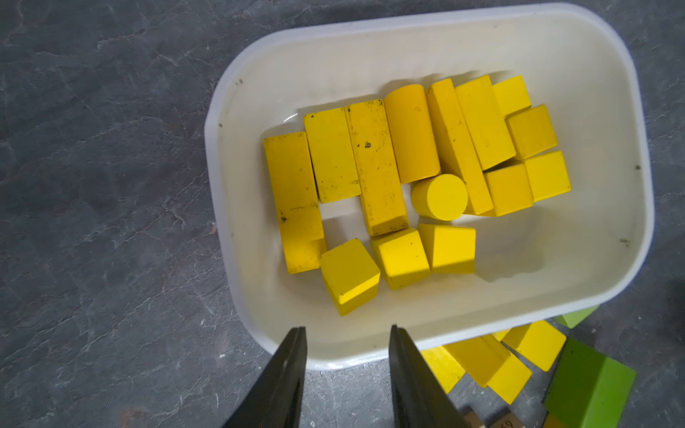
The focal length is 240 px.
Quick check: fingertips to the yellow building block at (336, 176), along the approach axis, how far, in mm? The fingertips would draw even with the yellow building block at (336, 176) after a forward move of 98 mm.
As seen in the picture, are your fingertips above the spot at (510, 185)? No.
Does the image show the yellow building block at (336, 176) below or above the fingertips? In the image, the yellow building block at (336, 176) is above the fingertips.
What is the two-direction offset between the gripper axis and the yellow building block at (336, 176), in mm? Aligning the claw with the yellow building block at (336, 176) in the gripper's frame takes 6 mm to the left and 31 mm up.
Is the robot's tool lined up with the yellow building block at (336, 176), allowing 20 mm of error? No.
